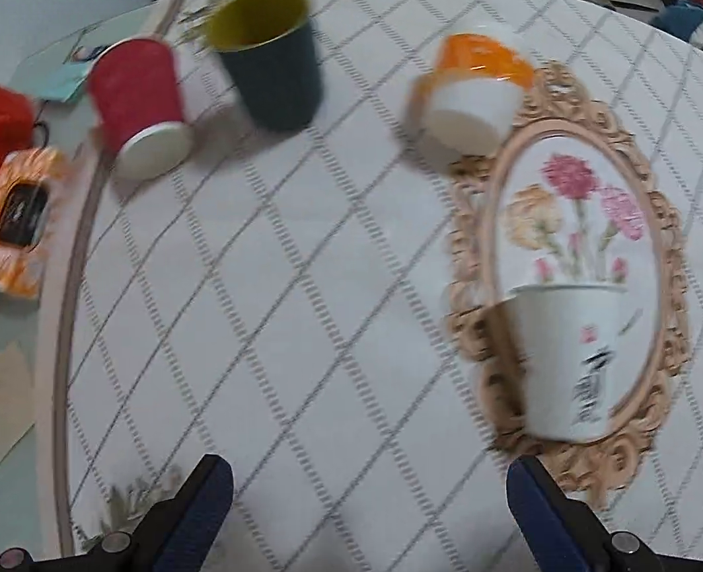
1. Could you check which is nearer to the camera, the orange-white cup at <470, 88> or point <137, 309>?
The orange-white cup at <470, 88>.
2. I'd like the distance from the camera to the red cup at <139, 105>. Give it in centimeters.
27.1 cm.
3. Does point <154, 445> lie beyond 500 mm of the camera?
No.
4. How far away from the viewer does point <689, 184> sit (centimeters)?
28.4 cm.
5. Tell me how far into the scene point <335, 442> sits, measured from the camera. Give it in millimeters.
255 mm.
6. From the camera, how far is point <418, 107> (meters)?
0.316 m.
